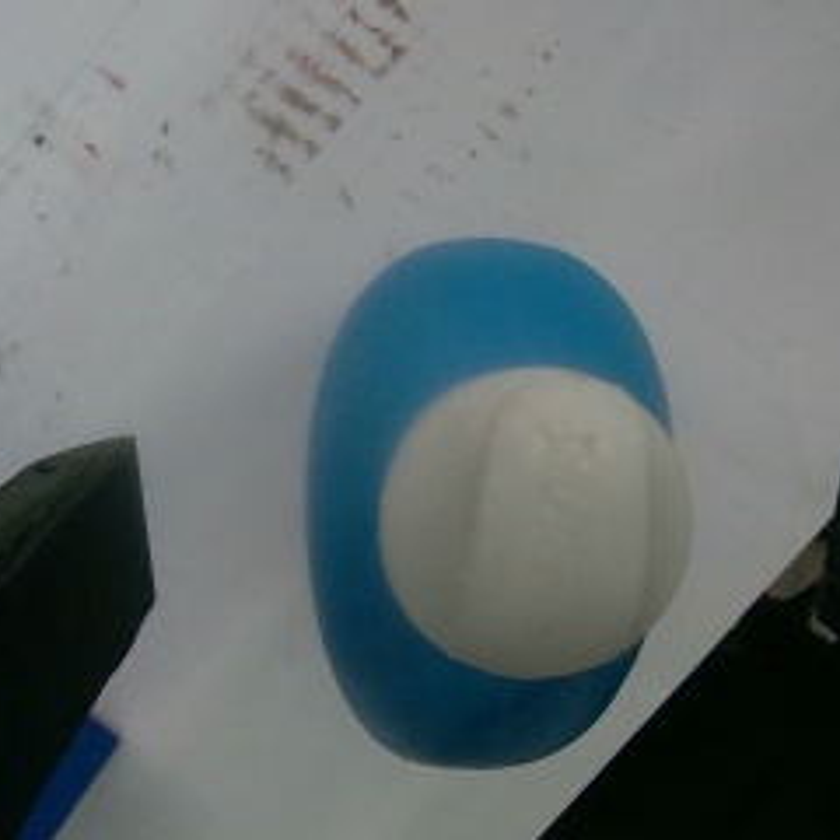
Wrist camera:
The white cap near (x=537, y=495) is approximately 0.03 m in width.
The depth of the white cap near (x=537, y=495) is 0.07 m.
